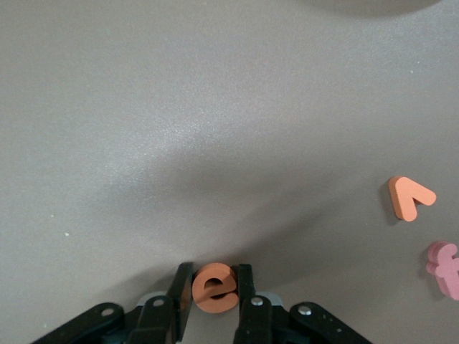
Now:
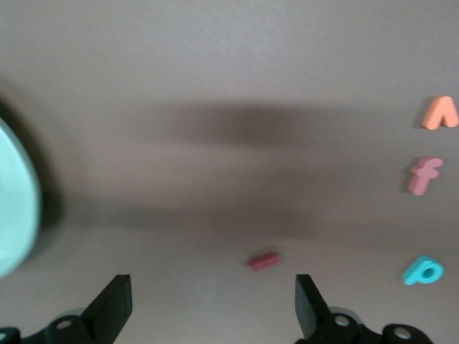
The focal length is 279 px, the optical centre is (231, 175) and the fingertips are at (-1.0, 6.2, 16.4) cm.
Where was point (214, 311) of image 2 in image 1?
out of view
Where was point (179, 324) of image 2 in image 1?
out of view
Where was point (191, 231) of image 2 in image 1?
out of view
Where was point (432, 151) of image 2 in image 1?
[432, 239]
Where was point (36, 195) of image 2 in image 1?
out of view
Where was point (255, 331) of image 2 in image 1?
out of view
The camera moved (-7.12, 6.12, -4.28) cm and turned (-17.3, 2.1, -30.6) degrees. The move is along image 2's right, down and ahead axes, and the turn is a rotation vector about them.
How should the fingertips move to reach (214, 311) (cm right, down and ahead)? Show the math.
Match in image 1: out of view, so can't triangulate
Depth: about 29.1 cm
Right of the camera: about -1.8 cm
Down from the camera: about 14.4 cm
Offset = (right, down, depth) - fingertips = (-1.8, 14.4, 29.1) - (-1.0, 6.2, 16.4) = (-0.8, 8.2, 12.7) cm
Between the fingers? no
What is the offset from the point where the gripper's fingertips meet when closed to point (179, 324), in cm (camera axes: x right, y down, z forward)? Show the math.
Match in image 1: out of view, so can't triangulate
Depth: about 29.9 cm
Right of the camera: about -5.6 cm
Down from the camera: about 16.2 cm
Offset = (right, down, depth) - fingertips = (-5.6, 16.2, 29.9) - (-1.0, 6.2, 16.4) = (-4.6, 10.0, 13.5) cm
Between the fingers? no
